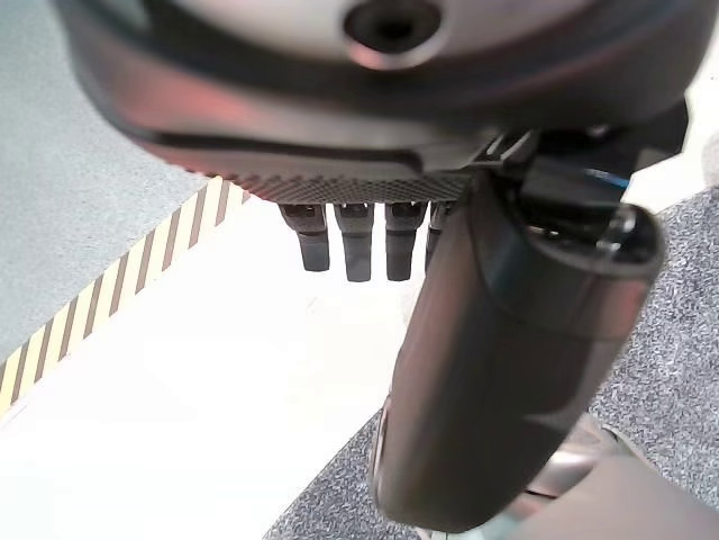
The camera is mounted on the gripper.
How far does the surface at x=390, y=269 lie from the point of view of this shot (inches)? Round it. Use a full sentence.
The range from the camera to the surface at x=390, y=269 is 7 in.

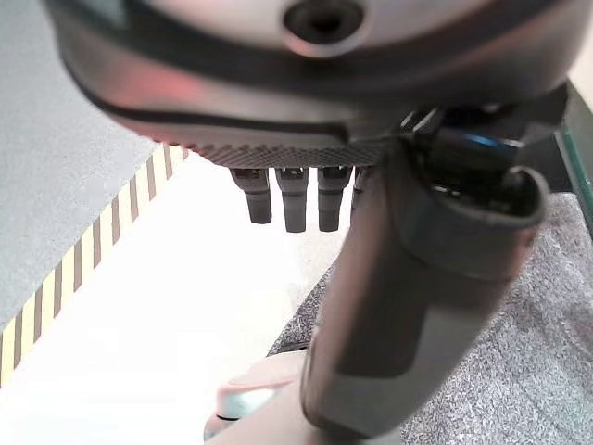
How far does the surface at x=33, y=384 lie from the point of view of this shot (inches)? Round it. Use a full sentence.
The range from the camera to the surface at x=33, y=384 is 22 in.

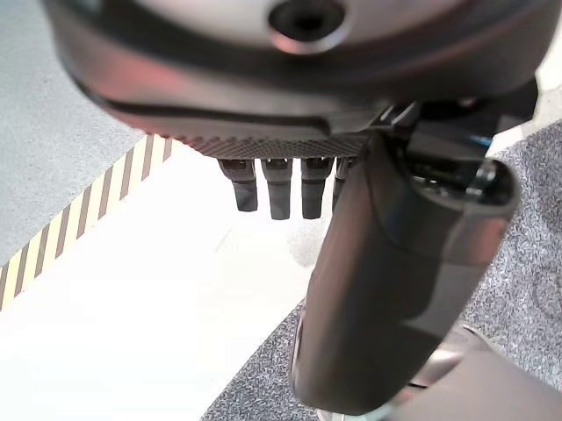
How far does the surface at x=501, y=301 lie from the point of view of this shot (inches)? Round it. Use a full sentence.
The range from the camera to the surface at x=501, y=301 is 18 in.

